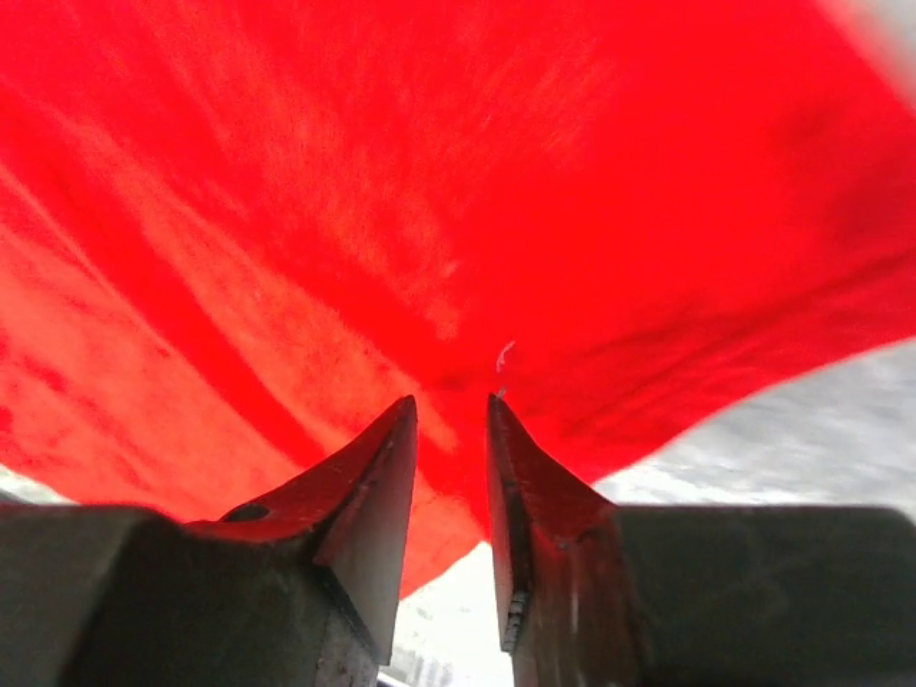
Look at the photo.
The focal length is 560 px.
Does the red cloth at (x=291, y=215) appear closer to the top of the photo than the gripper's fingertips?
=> yes
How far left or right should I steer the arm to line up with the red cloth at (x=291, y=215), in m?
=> left: 0.041 meters
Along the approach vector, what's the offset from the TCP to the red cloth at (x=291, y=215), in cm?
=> 3.5 centimeters
